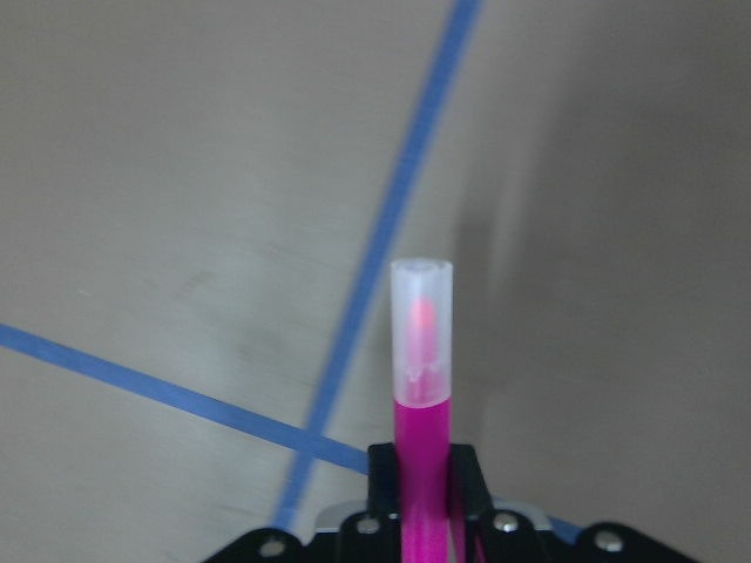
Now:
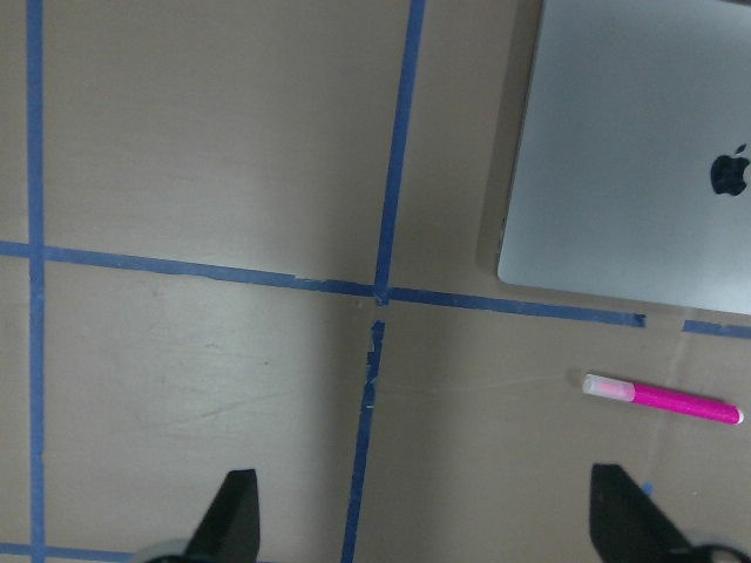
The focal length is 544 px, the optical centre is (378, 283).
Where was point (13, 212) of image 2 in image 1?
[298, 379]
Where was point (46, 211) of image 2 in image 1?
[348, 387]
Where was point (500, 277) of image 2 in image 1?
out of view
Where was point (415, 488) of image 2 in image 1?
out of view
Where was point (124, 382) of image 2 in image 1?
out of view
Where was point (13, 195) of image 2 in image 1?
[306, 353]
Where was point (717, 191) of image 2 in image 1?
out of view
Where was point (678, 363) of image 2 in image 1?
out of view
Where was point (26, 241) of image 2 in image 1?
[305, 424]
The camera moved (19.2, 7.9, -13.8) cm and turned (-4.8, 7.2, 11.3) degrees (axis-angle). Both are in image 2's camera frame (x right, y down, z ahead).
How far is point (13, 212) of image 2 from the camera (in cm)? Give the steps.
Same point in image 1: (298, 379)
Lens distortion: small
Without the rotation = (298, 379) rotated by (4.8, -7.2, -11.3) degrees = (245, 355)
Parallax in x = 245 - 13 = 232 px
Pixels from centre = 245 - 378 = -133 px
Depth = (focal length * move right - pixels from centre * move ahead) / parallax = (544 * 19.2 - (-133) * (-13.8)) / 232 = (10444.8 - 1835.4) / 232 = 8609.4 / 232 = 37.1 cm
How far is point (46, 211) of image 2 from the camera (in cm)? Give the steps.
Same point in image 1: (348, 387)
Lens distortion: small
Without the rotation = (348, 387) rotated by (4.8, -7.2, -11.3) degrees = (296, 352)
Parallax in x = 296 - 46 = 250 px
Pixels from centre = 296 - 378 = -82 px
Depth = (focal length * move right - pixels from centre * move ahead) / parallax = (544 * 19.2 - (-82) * (-13.8)) / 250 = (10444.8 - 1131.6) / 250 = 9313.2 / 250 = 37.3 cm
